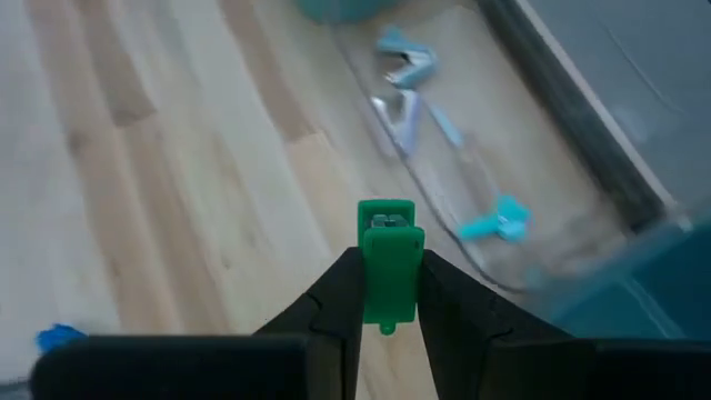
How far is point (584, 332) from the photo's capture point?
267 mm

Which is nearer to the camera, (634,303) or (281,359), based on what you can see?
(281,359)

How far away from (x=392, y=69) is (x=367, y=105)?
0.043 metres

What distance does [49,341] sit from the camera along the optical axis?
0.266 meters

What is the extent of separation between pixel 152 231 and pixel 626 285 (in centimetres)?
38.1

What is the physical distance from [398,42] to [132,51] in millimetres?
254

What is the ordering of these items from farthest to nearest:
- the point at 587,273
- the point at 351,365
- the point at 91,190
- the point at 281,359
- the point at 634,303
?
1. the point at 91,190
2. the point at 634,303
3. the point at 587,273
4. the point at 351,365
5. the point at 281,359

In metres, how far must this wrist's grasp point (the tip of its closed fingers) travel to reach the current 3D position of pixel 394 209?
0.016

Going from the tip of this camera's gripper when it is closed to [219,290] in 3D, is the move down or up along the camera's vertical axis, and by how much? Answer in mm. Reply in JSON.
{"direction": "down", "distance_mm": 52}

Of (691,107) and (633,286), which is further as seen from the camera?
(691,107)

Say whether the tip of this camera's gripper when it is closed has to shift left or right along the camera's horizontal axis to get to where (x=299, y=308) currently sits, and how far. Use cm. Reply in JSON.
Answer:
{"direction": "left", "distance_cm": 2.1}

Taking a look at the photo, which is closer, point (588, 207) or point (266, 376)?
point (266, 376)

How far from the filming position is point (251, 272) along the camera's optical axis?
290mm

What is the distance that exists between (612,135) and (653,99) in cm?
7.7

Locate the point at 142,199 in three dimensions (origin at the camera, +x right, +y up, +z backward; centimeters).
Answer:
(-18.4, 0.3, -30.8)

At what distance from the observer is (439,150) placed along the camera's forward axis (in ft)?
1.020

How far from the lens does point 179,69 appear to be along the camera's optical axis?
33.8 cm

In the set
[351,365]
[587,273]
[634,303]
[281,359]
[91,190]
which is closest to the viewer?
[281,359]

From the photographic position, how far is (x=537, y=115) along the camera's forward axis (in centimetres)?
31.6

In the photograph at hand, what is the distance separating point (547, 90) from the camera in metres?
0.314

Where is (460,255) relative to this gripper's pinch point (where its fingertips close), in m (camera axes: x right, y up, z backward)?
(0.072, -0.024, -0.180)

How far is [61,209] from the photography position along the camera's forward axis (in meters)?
0.308

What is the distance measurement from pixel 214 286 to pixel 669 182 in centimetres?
38.4

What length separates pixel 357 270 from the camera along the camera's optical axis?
88mm

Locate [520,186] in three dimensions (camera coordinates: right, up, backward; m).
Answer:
(0.137, 0.014, -0.301)

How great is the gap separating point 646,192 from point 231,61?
14.47 inches

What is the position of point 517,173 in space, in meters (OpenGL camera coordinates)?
(0.135, 0.024, -0.304)
